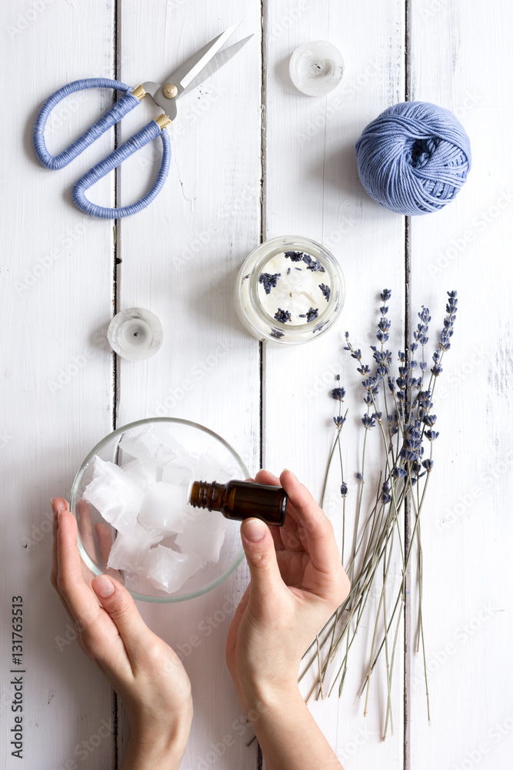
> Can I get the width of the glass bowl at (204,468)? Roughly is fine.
approx. 12 cm
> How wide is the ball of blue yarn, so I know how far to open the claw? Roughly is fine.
approx. 8 cm
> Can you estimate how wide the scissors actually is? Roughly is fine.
approx. 8 cm
